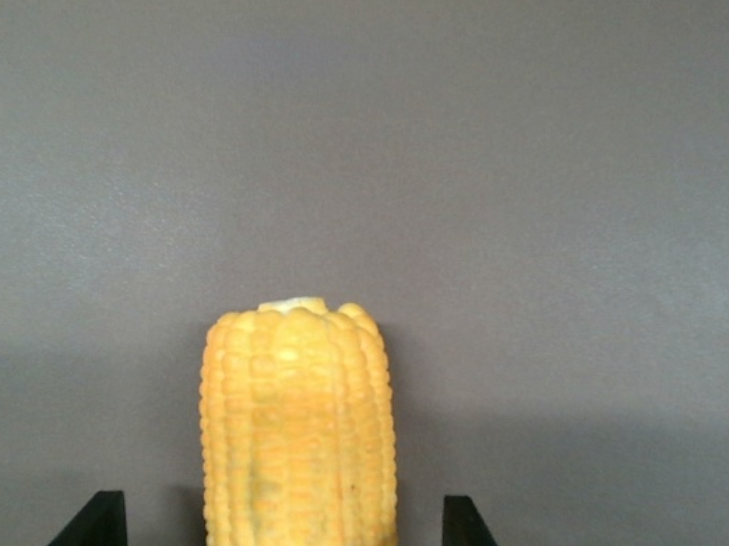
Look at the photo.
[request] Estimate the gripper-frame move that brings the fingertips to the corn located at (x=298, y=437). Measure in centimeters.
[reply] 0.4 centimetres right / 3.4 centimetres up / 3.3 centimetres back
